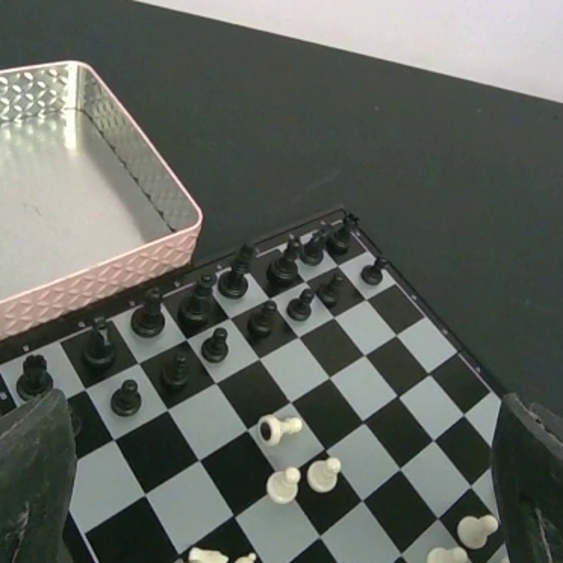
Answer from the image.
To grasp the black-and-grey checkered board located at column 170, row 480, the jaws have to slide left.
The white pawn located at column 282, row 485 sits 9 in from the gripper's fingertips.
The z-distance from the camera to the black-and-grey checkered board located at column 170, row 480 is 12 in.
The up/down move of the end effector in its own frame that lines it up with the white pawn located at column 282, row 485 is 7 in down.
